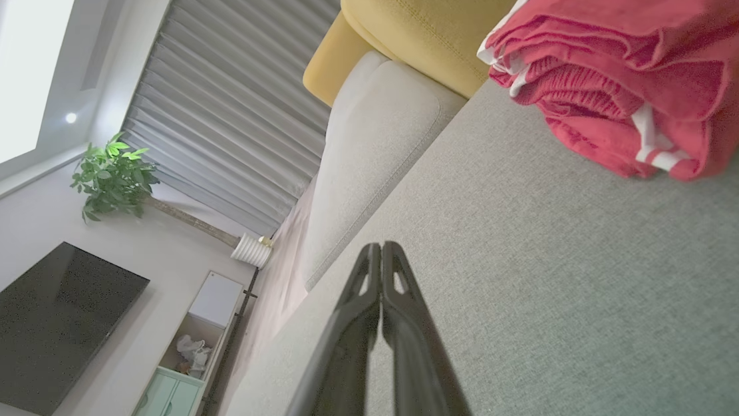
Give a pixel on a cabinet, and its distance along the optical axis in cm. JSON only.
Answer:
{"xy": [198, 347], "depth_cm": 255.4}

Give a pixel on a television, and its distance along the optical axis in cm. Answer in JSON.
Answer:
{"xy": [39, 327], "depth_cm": 212.0}

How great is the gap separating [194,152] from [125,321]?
2.104 metres

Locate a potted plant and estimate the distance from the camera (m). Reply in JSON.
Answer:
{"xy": [115, 174], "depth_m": 3.149}

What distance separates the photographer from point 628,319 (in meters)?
0.142

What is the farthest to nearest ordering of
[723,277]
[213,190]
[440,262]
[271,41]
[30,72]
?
1. [213,190]
2. [271,41]
3. [30,72]
4. [440,262]
5. [723,277]

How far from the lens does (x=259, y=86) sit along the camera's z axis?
3.690 m

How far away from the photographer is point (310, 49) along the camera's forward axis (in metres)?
3.565

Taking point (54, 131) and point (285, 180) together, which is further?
point (285, 180)

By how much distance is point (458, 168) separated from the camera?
333mm

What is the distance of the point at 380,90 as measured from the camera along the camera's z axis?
109.6 cm

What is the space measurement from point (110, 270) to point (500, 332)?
3415 mm

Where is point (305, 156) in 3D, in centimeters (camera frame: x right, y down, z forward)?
(-77.9, -63.0, 406.4)

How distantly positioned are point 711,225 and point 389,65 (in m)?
1.375

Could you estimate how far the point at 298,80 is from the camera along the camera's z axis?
3685 millimetres

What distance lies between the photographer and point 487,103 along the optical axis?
14.53 inches

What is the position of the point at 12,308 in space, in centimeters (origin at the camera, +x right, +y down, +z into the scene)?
(-240.6, 67.3, 210.9)

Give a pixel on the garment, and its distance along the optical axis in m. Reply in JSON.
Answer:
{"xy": [624, 68], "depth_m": 0.140}

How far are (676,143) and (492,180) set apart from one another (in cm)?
13.4

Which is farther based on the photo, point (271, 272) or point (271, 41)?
point (271, 41)

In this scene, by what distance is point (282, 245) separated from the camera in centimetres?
342.5
